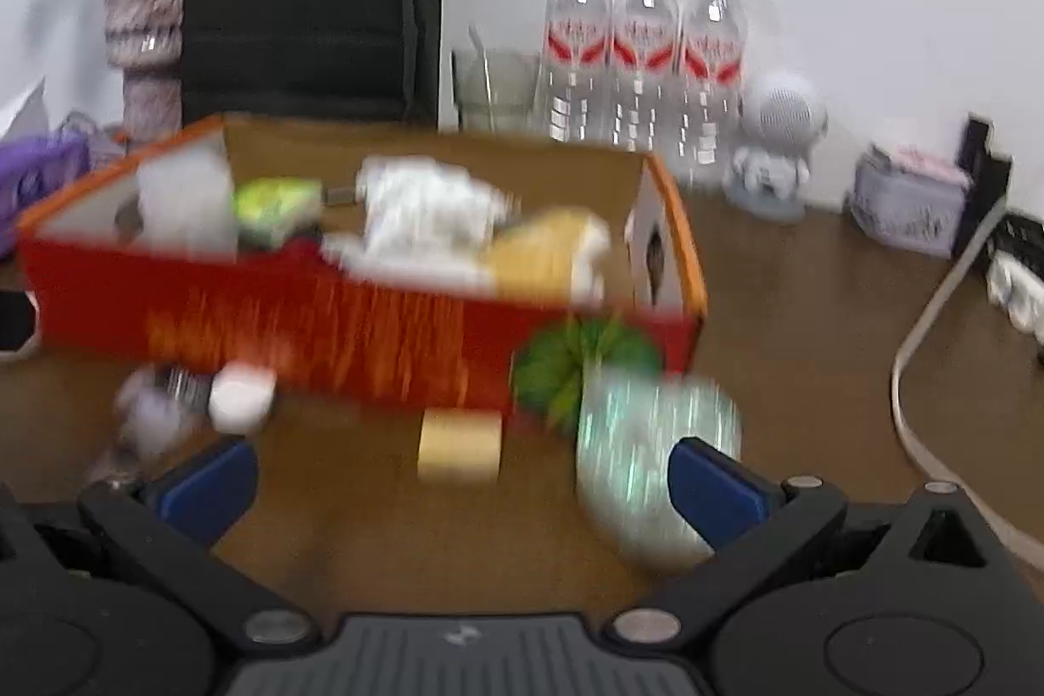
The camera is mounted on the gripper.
Should I advise someone starting from the green packet at (281, 199) to search to the right in the image for the small yellow block at (460, 445)?
Answer: yes
If the arm must stay on the far side of the green packet at (281, 199) from the small yellow block at (460, 445), which side of the green packet at (281, 199) should it be on, left or right?
Answer: left
